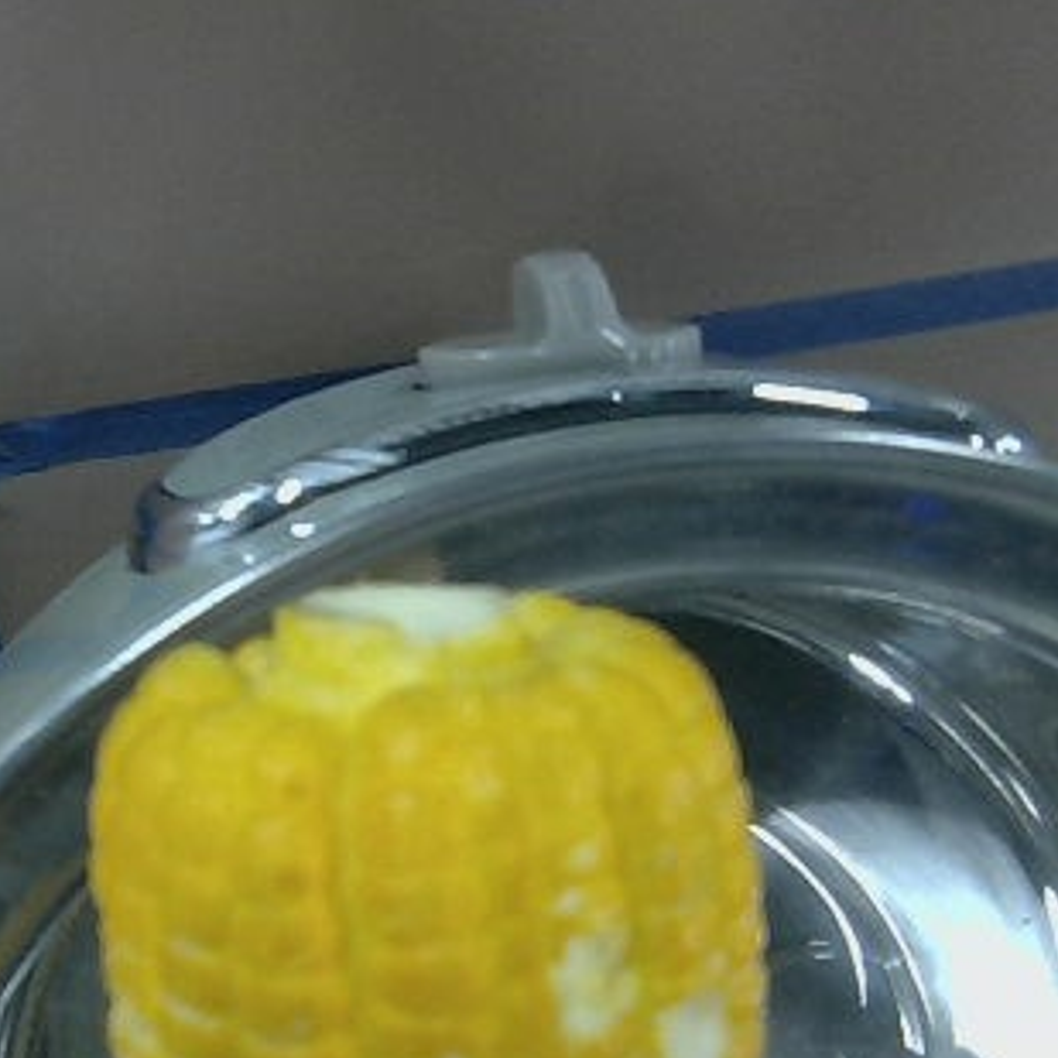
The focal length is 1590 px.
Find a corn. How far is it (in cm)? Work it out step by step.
Location: (426, 871)
Edges: (111, 1023), (761, 1023)
Apparent size = 761 − 111 = 650 px
True size ≈ 4.7 cm
Depth = focal length × true size / apparent size = 1590 × 4.7 / 650 = 11.5 cm
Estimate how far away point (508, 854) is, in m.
0.106
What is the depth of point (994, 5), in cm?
29.9
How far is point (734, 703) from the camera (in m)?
0.261
